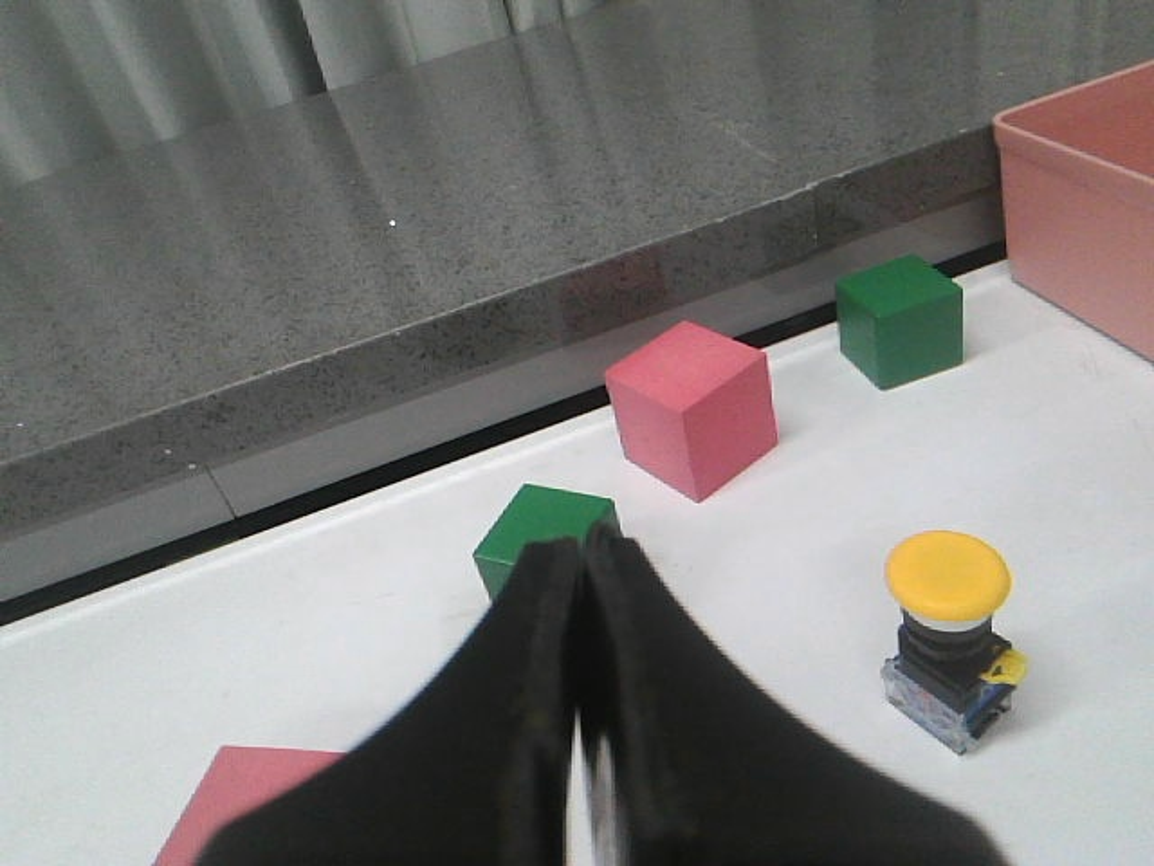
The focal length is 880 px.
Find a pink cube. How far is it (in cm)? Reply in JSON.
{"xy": [691, 396], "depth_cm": 43.0}
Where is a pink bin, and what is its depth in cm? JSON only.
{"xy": [1095, 172], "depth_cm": 43.6}
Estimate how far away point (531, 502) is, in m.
0.409
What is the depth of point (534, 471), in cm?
50.8
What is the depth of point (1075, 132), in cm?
50.5
